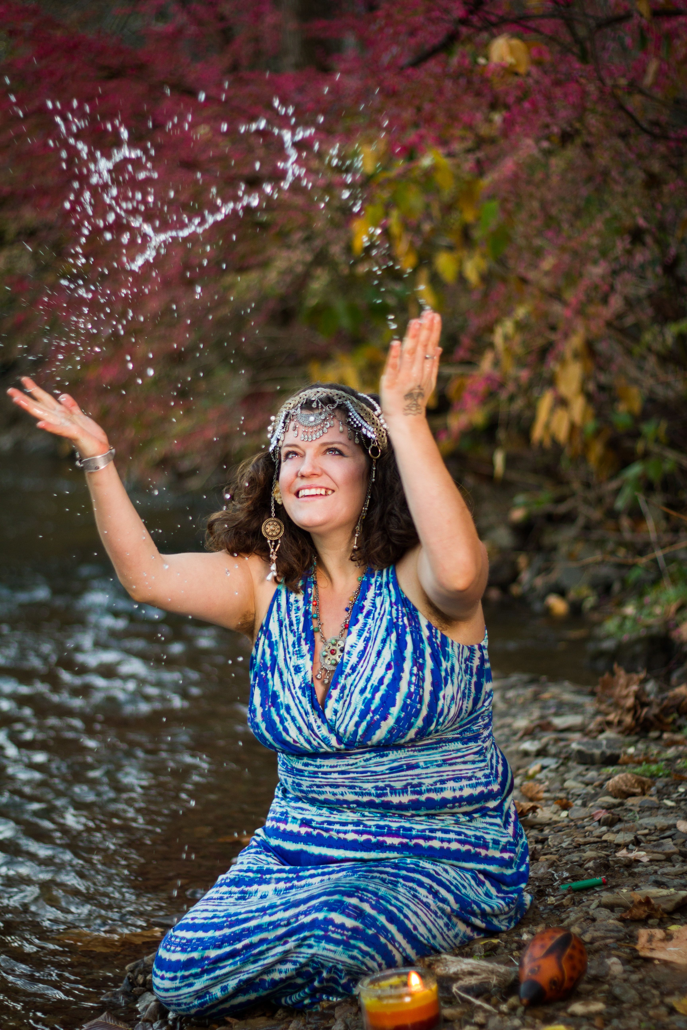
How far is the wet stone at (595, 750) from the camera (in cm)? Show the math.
Edge pixels: (571, 751), (621, 751)
Real size ≈ 22.0 cm
Apparent size = 621 − 571 = 50 px
Focal length ≈ 940 px
Depth = focal length × real size / apparent size = 940 × 22.0 / 50 = 413.6 cm
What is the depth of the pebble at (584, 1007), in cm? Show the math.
Edge pixels: (567, 1010), (606, 1007)
Real size ≈ 8.4 cm
Apparent size = √((606 − 567)² + (1010 − 1007)²) = 39 px
Depth = focal length × real size / apparent size = 940 × 8.4 / 39 = 202.5 cm
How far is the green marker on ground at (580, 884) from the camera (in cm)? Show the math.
Edge pixels: (560, 889), (606, 879)
Real size ≈ 13.8 cm
Apparent size = √((606 − 560)² + (889 − 879)²) = 47 px
Depth = focal length × real size / apparent size = 940 × 13.8 / 47 = 276.0 cm
